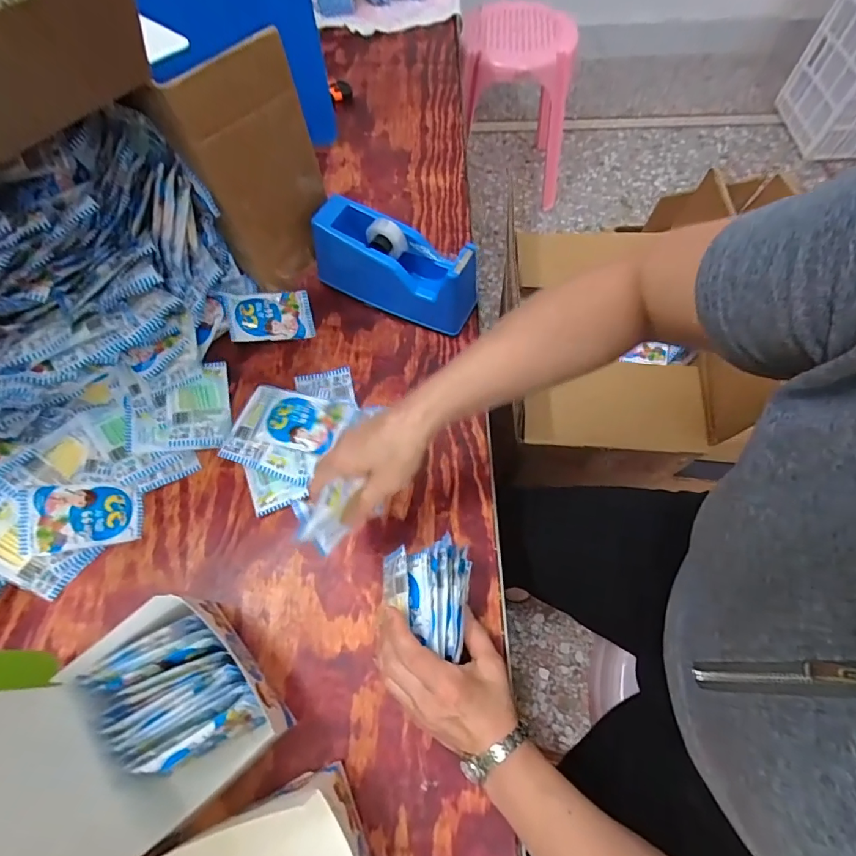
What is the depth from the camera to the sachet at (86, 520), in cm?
48.3
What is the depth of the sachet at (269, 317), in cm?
59.5
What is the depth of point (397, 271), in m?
0.552
